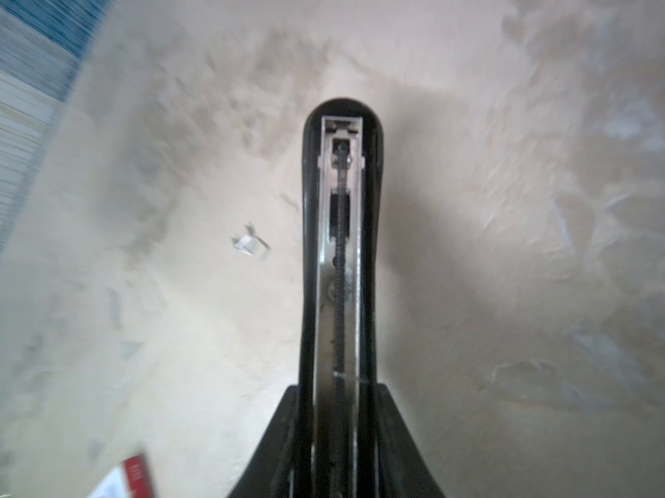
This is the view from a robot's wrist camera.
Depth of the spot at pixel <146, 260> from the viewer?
21.8 cm
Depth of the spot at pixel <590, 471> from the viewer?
8.5 cm
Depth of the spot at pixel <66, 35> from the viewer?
41.0 cm
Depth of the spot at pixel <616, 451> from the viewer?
8.3 cm
